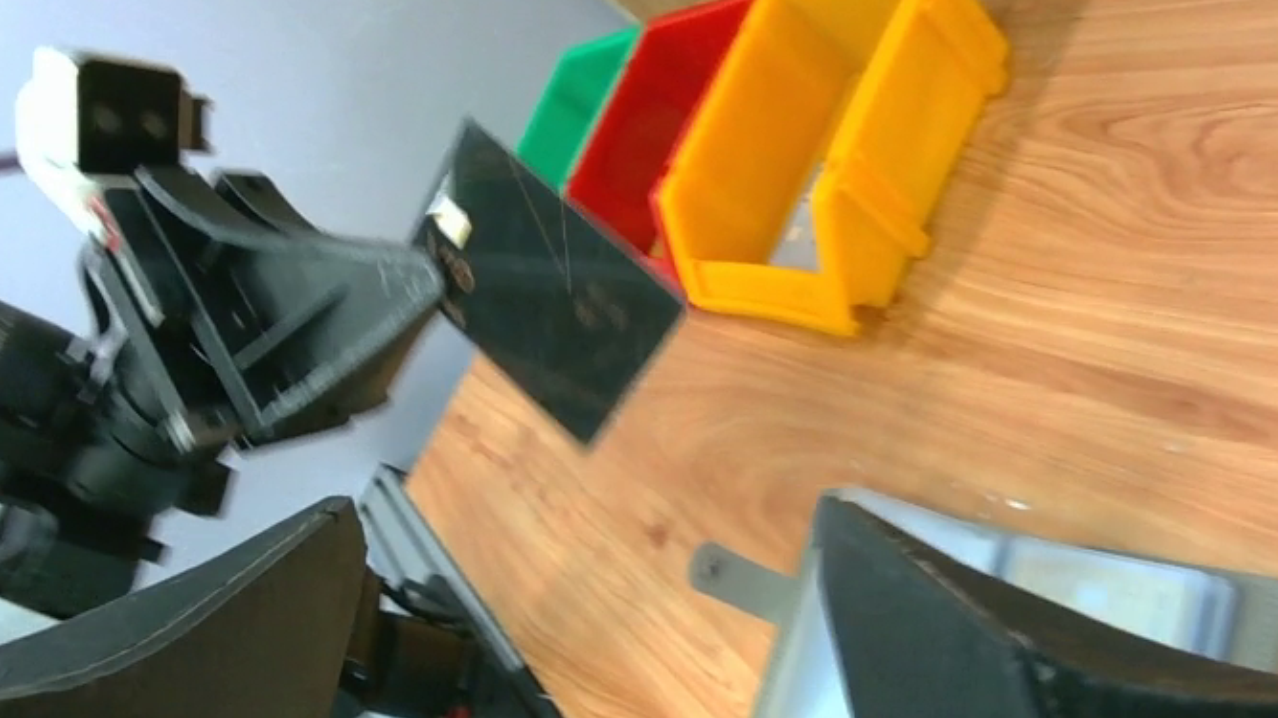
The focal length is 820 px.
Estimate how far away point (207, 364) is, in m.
0.280
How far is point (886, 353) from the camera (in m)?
0.388
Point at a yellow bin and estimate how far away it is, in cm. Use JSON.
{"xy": [842, 39], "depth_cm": 44.8}
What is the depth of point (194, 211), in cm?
26.8
